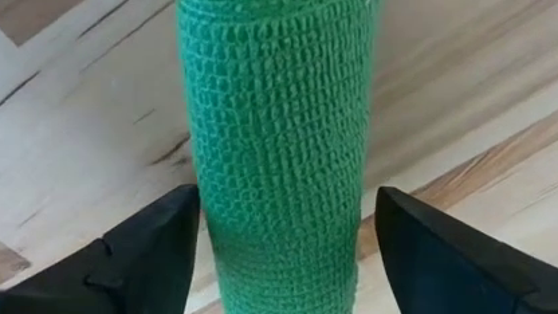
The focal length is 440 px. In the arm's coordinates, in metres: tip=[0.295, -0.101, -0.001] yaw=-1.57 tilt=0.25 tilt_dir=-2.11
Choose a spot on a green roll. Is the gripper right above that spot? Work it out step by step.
Green roll: pixel (278, 210)
Spot straight below the gripper: (294, 208)
Error right in the picture ≈ -0.008 m
Error up in the picture ≈ 0.012 m
Picture right, in the arm's axes = (cos(yaw), sin(yaw)) = (cos(-1.57), sin(-1.57)) = (0.001, -1.000)
Picture up, in the arm's axes = (-sin(yaw), cos(yaw)) = (1.000, 0.001)
Move = error right × picture right + error up × picture up = -0.008 × (0.001, -1.000) + 0.012 × (1.000, 0.001) = (0.012, 0.008) m
Target = tip + move = (0.295, -0.101) + (0.012, 0.008) = (0.307, -0.093) m
Distance to move = √(0.012² + 0.008²) = 0.014 m
Lined up (within 0.02 m)? 0.014 < 0.02, so yes
